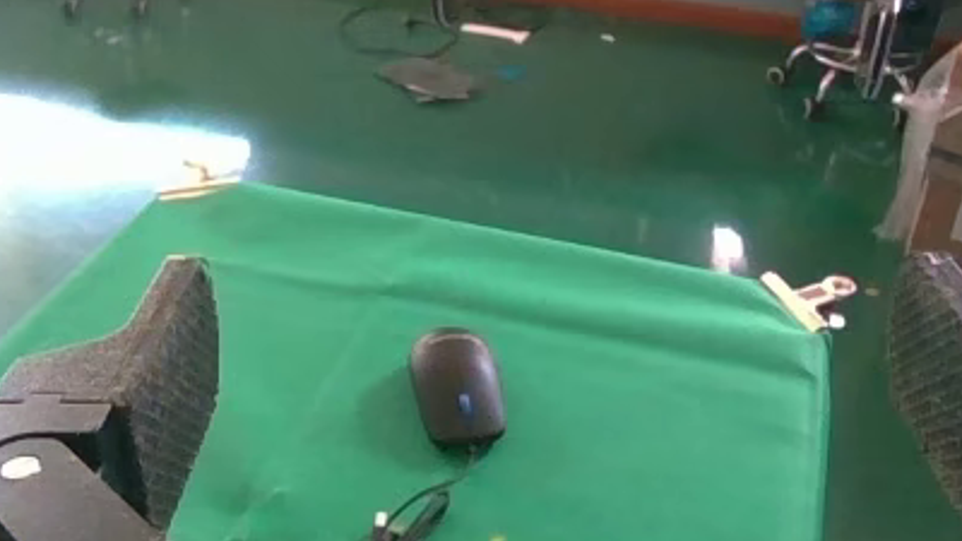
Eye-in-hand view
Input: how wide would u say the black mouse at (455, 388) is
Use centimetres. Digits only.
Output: 5.5
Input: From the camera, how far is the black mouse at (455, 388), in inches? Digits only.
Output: 26.6
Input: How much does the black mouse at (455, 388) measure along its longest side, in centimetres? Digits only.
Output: 8.4
